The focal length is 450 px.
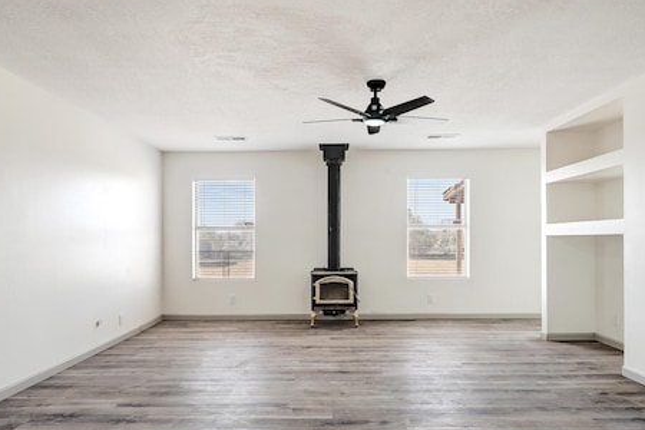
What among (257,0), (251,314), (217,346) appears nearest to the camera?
(257,0)

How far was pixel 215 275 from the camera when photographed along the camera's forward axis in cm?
677

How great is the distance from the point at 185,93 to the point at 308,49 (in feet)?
4.79

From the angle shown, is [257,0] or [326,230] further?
[326,230]

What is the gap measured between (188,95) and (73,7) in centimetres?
155

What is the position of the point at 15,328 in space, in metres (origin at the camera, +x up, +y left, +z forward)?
(-0.89, 2.40, 3.47)

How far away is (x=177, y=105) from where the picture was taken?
4.43 m

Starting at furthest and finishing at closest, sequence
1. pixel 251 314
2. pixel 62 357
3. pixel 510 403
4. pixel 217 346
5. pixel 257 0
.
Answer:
pixel 251 314 → pixel 217 346 → pixel 62 357 → pixel 510 403 → pixel 257 0

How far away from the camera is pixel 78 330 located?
4341 millimetres

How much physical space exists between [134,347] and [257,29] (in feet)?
12.3

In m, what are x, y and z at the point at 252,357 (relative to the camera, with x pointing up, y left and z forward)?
(-1.45, 0.71, 4.48)

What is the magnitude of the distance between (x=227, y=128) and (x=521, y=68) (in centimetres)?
322

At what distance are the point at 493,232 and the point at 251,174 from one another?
3700mm

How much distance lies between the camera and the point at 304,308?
21.9 feet

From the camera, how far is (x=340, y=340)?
17.3ft

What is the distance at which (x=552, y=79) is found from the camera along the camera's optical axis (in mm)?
3758

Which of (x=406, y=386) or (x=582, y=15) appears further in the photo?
(x=406, y=386)

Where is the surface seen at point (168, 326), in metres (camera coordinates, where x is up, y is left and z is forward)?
(-1.56, 2.15, 6.19)

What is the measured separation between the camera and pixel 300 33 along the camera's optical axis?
9.57 ft

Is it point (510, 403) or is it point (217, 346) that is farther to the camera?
point (217, 346)

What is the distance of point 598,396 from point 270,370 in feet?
8.71

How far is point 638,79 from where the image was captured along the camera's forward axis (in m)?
3.74

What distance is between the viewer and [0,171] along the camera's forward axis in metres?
3.41
